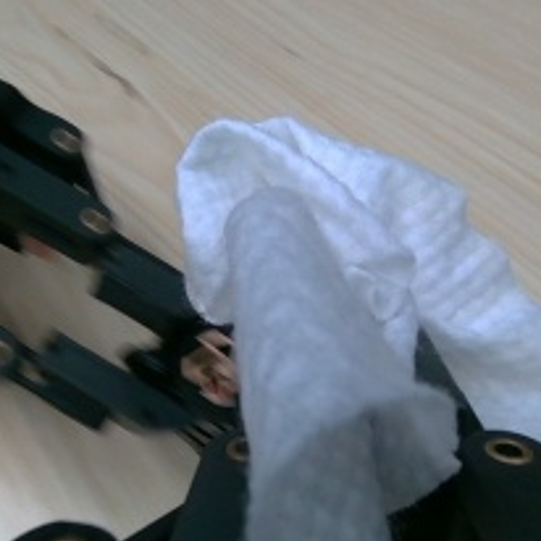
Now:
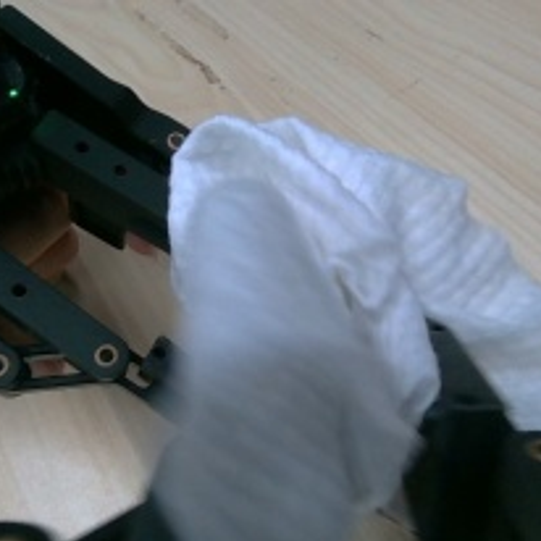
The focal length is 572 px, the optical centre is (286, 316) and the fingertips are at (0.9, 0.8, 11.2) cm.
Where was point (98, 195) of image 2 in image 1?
out of view
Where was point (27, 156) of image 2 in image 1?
out of view
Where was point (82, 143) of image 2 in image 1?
out of view
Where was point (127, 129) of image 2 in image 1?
[10, 126]
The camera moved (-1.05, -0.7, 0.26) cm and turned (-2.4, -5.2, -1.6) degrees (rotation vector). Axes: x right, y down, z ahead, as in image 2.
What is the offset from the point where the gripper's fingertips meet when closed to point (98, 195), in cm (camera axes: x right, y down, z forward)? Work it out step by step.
Match in image 1: out of view, so can't triangulate
Depth ≈ 14.1 cm
Right of the camera = (x - centre x) * depth / focal length = (98 - 286) * 14.1 / 572 = -4.6 cm
Down from the camera = (y - centre y) * depth / focal length = (195 - 316) * 14.1 / 572 = -3.0 cm
From the fingertips = (right, down, depth) - fingertips = (-4.6, -3.0, 14.1) - (0.9, 0.8, 11.2) = (-5.5, -3.8, 2.9) cm
Between the fingers? no
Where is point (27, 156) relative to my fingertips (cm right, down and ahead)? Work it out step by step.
Match in image 1: out of view, so can't triangulate
Depth ≈ 13.5 cm
Right of the camera = (x - centre x) * depth / focal length = (27 - 286) * 13.5 / 572 = -6.1 cm
Down from the camera = (y - centre y) * depth / focal length = (156 - 316) * 13.5 / 572 = -3.8 cm
From the fingertips = (right, down, depth) - fingertips = (-6.1, -3.8, 13.5) - (0.9, 0.8, 11.2) = (-7.0, -4.6, 2.3) cm
Between the fingers? no
